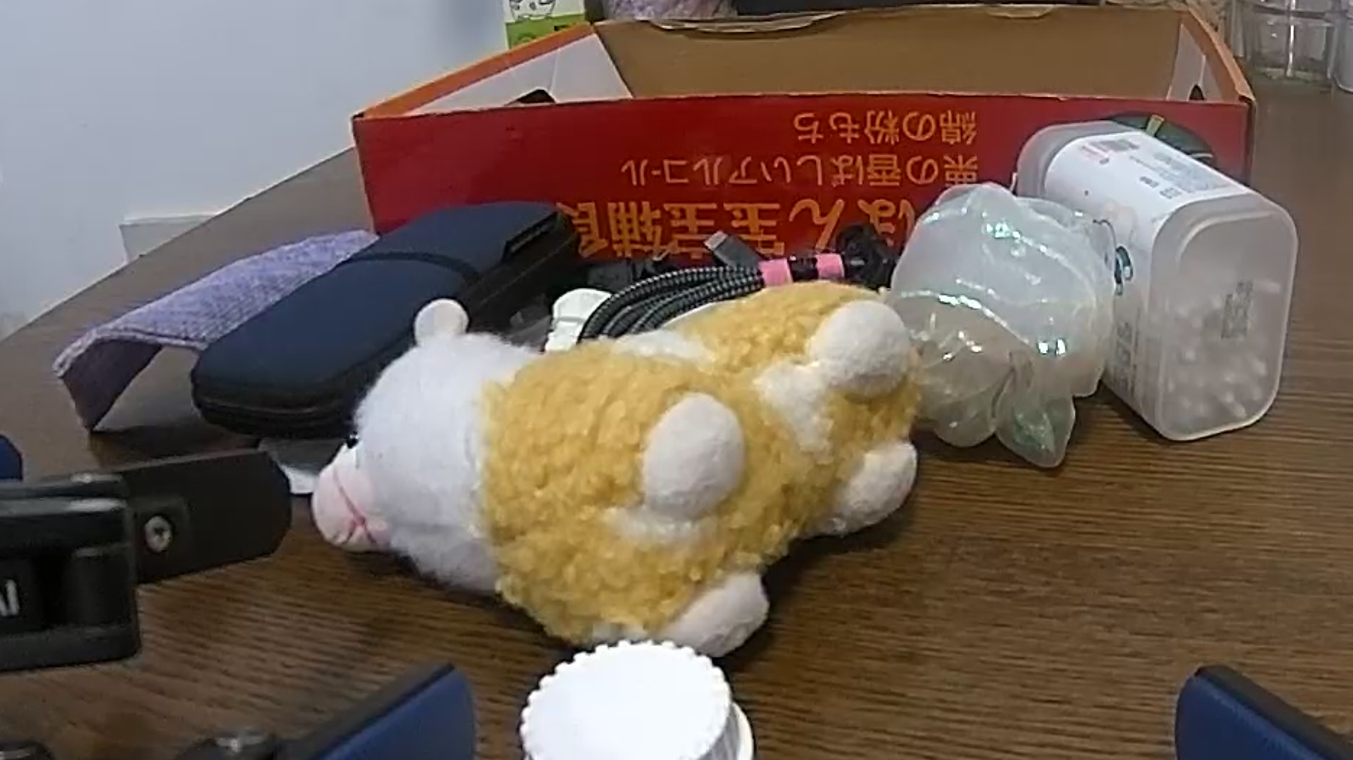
Looking at the plastic bag near (1000, 283) and the white screw cap near (638, 747), which would be longer if you measured them in real life?
plastic bag
Which direction in the image, down or up, should the plastic bag near (1000, 283) be moved toward the white screw cap near (638, 747)?
down
Which way must the plastic bag near (1000, 283) move to be centred horizontally in the photo, right or left?
left
The plastic bag near (1000, 283) is fixed in place; which horizontal direction should the white screw cap near (638, 747) be shifted to reach it?
right
Does moving the plastic bag near (1000, 283) to where the white screw cap near (638, 747) is mean moving it farther from the camera or closer to the camera?
closer
